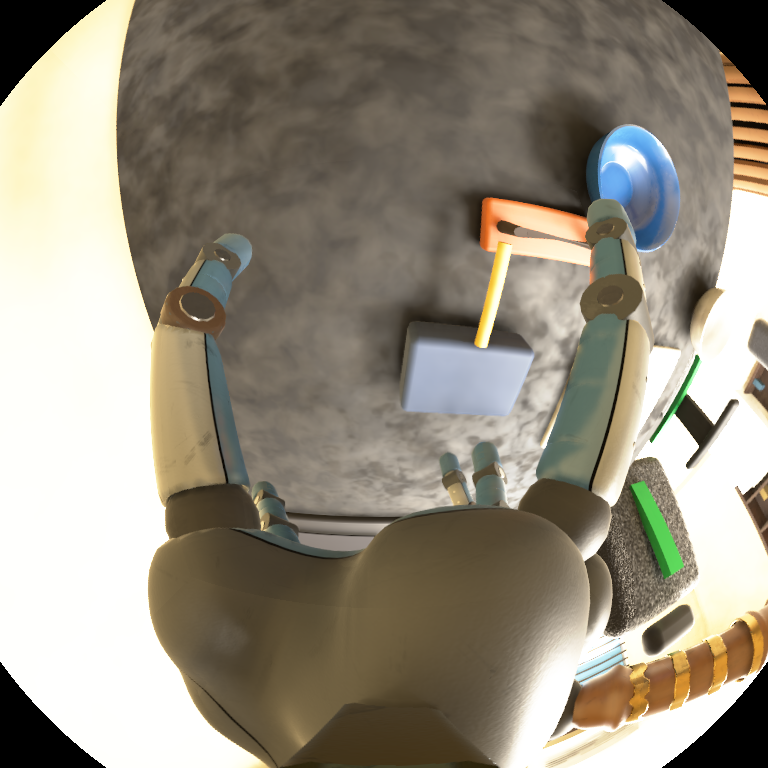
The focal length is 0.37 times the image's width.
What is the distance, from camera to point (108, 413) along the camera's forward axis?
31.4 cm

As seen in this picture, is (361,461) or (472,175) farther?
(361,461)

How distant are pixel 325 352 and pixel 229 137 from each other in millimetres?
252

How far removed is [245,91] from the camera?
0.451ft

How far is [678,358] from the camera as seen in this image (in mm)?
299

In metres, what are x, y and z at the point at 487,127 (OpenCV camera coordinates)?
(0.091, -0.225, 0.167)

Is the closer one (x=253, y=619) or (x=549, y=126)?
(x=253, y=619)

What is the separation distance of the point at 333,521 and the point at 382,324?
416mm

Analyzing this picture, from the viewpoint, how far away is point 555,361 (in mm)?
312

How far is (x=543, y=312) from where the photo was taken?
27.4 centimetres

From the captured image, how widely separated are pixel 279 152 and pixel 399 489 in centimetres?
49.4

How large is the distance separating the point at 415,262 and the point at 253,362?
0.215 meters

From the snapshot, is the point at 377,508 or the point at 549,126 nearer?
the point at 549,126

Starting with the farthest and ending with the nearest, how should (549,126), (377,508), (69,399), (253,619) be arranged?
(377,508) → (69,399) → (549,126) → (253,619)

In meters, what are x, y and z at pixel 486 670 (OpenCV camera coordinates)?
(0.011, 0.030, 0.017)

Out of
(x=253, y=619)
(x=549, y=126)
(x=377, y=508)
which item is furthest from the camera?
(x=377, y=508)

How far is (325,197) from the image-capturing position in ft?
0.695

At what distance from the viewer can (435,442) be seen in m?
0.394

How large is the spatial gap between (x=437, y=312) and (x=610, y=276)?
0.220m

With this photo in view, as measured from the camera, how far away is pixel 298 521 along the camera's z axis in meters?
0.520

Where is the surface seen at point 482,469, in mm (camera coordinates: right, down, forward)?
(72, 62, 193)

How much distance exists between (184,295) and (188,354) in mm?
24

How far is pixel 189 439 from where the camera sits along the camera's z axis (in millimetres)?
51
